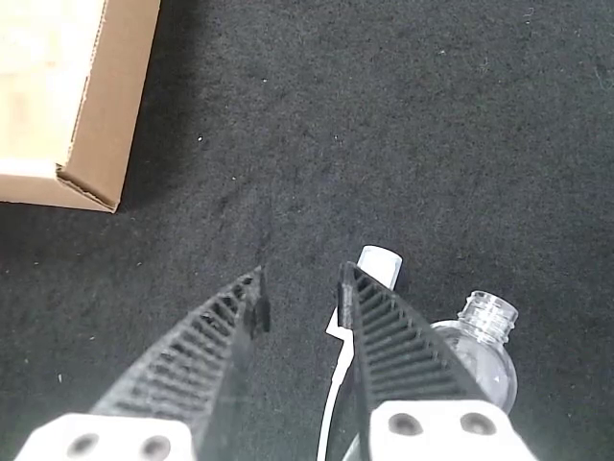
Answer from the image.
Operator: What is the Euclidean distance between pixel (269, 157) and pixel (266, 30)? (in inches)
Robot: About 2.9 in.
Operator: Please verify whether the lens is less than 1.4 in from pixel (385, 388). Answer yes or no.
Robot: no
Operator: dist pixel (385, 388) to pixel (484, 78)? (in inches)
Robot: It comes to 7.5 in.
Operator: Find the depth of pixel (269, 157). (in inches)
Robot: The depth is 8.6 in.
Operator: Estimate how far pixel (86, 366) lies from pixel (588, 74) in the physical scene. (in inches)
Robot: 11.1 in
